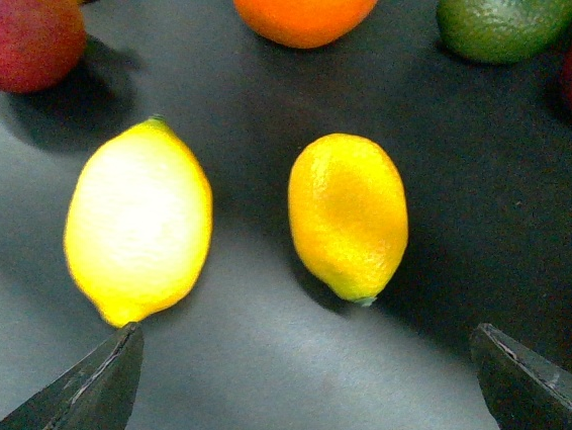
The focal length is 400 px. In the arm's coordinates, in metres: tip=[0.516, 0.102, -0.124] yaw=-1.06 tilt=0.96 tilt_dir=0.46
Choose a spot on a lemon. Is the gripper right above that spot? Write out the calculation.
Lemon: pixel (139, 218)
Where the gripper would land: (268, 383)
Error right in the image ≈ -0.056 m
Error up in the image ≈ 0.054 m
Image right, in the arm's axes = (cos(yaw), sin(yaw)) = (cos(-1.06), sin(-1.06)) = (0.489, -0.872)
Image up, in the arm's axes = (-sin(yaw), cos(yaw)) = (0.872, 0.489)
Move = error right · image right + error up · image up = -0.056 · (0.489, -0.872) + 0.054 · (0.872, 0.489) = (0.020, 0.075) m
Target = tip + move = (0.516, 0.102) + (0.020, 0.075) = (0.536, 0.177) m
Distance to move = √(0.020² + 0.075²) = 0.078 m
Lined up (within 0.02 m)? 0.078 ≥ 0.02, so no
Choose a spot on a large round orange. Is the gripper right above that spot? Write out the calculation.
Large round orange: pixel (305, 24)
Where the gripper would land: (268, 383)
Error right in the image ≈ 0.014 m
Error up in the image ≈ 0.185 m
Image right, in the arm's axes = (cos(yaw), sin(yaw)) = (cos(-1.06), sin(-1.06)) = (0.489, -0.872)
Image up, in the arm's axes = (-sin(yaw), cos(yaw)) = (0.872, 0.489)
Move = error right · image right + error up · image up = 0.014 · (0.489, -0.872) + 0.185 · (0.872, 0.489) = (0.168, 0.078) m
Target = tip + move = (0.516, 0.102) + (0.168, 0.078) = (0.684, 0.180) m
Distance to move = √(0.168² + 0.078²) = 0.185 m
Lined up (within 0.02 m)? 0.185 ≥ 0.02, so no
